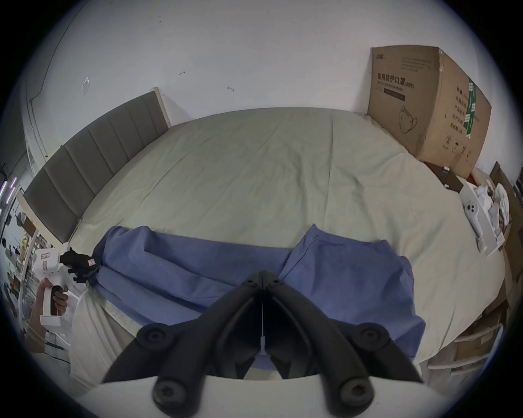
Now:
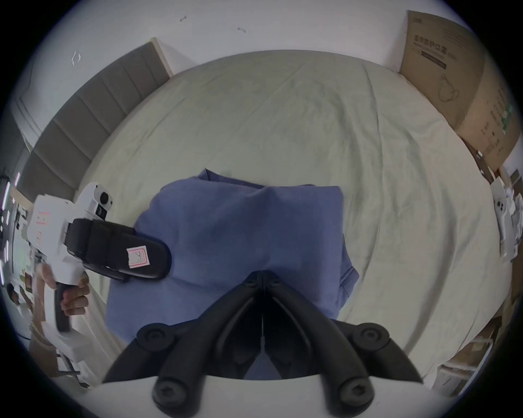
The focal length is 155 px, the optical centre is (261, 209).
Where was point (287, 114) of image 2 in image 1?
[260, 178]
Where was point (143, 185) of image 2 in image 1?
[154, 226]
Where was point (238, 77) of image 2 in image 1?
[227, 141]
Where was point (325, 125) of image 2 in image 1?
[286, 185]
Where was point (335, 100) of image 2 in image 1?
[298, 162]
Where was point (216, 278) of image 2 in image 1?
[209, 286]
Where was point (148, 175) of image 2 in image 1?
[157, 219]
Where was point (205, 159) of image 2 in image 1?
[202, 212]
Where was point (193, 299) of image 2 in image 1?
[193, 301]
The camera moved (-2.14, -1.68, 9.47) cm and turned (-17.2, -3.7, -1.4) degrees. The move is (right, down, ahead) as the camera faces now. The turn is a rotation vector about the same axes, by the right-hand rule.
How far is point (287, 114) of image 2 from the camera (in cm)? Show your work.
Match in image 1: (260, 178)
Lens distortion: too large to triangulate
Depth ≈ 22.5 cm
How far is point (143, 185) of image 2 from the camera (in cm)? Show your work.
Match in image 1: (154, 226)
Lens distortion: too large to triangulate
Depth ≈ 21.7 cm
